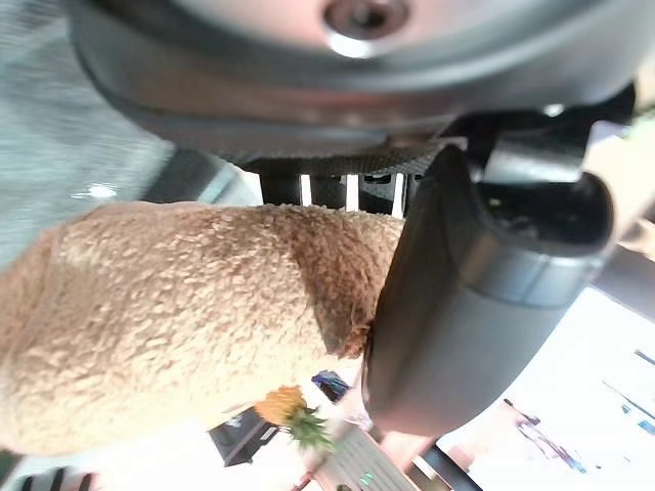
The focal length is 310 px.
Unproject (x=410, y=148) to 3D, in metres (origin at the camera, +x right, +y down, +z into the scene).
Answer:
(0.013, -0.022, 0.061)

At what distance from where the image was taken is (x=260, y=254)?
0.082 m

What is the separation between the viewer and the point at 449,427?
0.087 meters

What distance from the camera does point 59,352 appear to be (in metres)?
0.064

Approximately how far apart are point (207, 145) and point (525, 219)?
61mm

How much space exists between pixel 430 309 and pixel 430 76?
4.2 centimetres

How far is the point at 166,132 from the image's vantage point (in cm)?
5.9

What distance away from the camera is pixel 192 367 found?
0.243ft

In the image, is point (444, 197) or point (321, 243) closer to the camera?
point (444, 197)

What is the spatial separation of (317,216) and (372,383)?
0.050 metres

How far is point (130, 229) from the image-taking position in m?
0.079

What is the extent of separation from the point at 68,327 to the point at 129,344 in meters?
0.013

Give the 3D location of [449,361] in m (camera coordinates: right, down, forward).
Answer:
(0.024, 0.023, 0.069)

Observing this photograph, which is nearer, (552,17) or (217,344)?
(552,17)

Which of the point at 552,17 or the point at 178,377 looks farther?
the point at 178,377

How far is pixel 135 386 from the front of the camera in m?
0.071

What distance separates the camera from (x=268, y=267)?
0.266 ft

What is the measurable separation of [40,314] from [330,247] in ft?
0.219

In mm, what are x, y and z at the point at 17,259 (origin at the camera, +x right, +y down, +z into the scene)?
(-86, 1, 81)

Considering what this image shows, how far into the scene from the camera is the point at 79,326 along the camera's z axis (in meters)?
0.066

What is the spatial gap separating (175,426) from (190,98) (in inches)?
3.23
